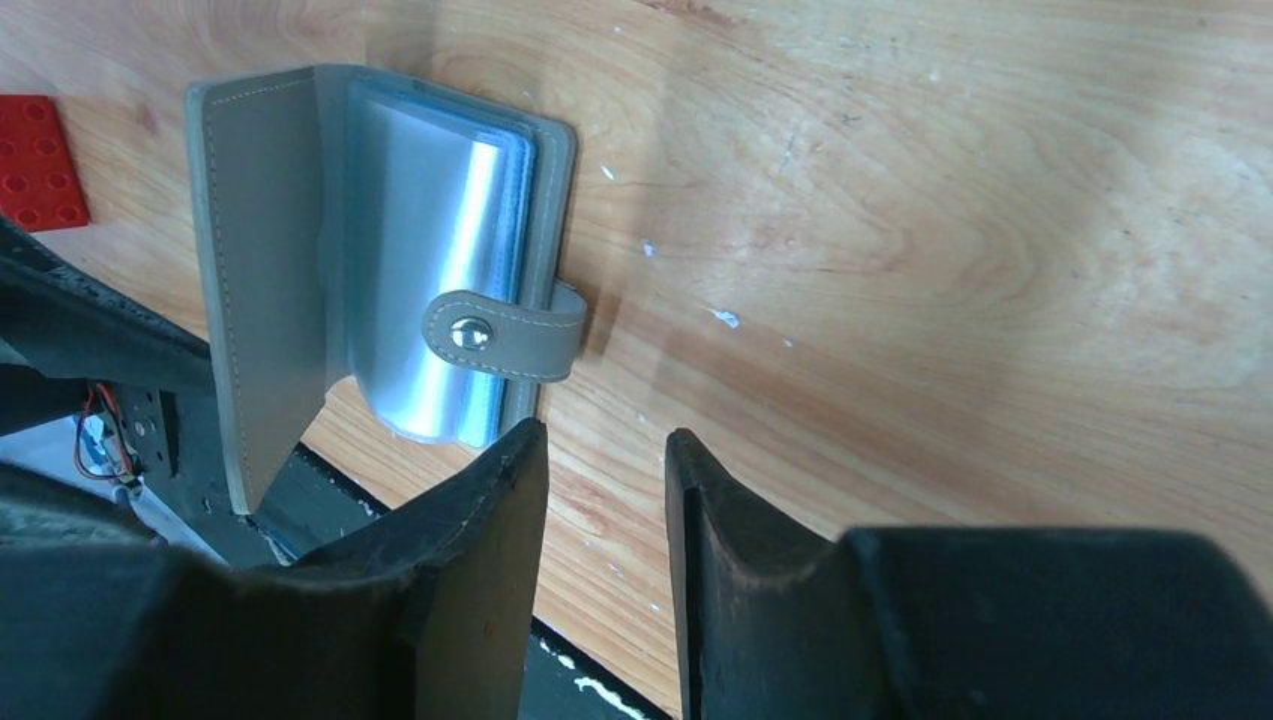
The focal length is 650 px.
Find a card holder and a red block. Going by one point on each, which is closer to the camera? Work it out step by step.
Card holder: pixel (377, 183), depth ≈ 17.7 cm
Red block: pixel (41, 195), depth ≈ 31.6 cm
Depths: 17.7 < 31.6
Closer to the camera: card holder
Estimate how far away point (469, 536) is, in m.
0.084
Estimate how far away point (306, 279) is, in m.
0.176
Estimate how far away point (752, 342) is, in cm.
15.3
